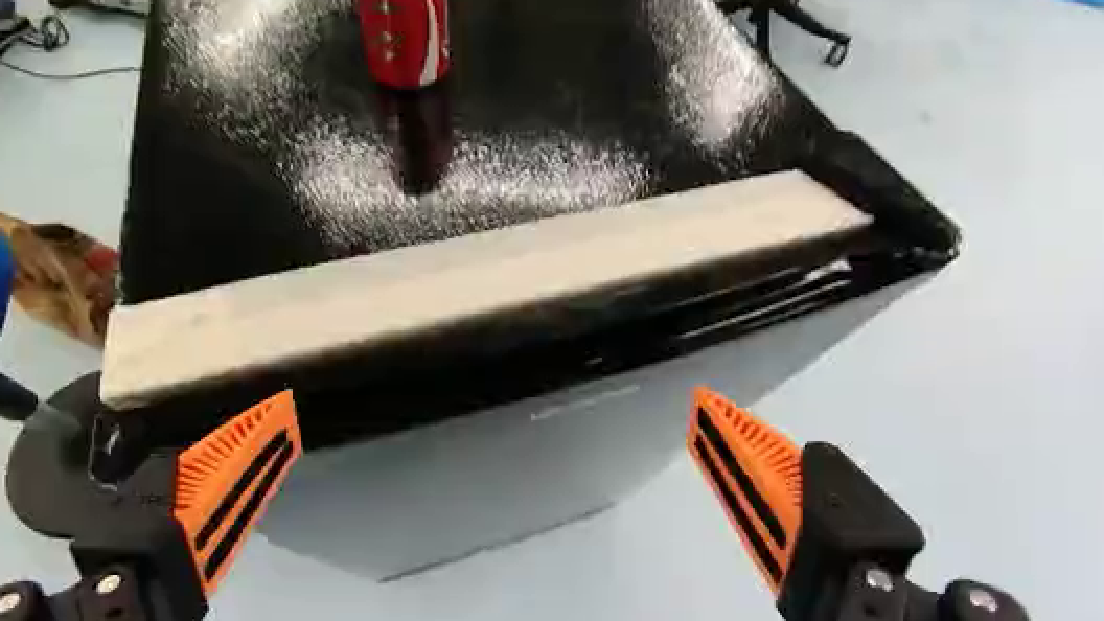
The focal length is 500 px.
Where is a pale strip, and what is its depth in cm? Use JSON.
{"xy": [172, 346], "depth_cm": 24.1}
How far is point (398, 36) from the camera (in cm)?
32.7
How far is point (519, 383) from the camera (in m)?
0.26
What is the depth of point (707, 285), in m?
0.28
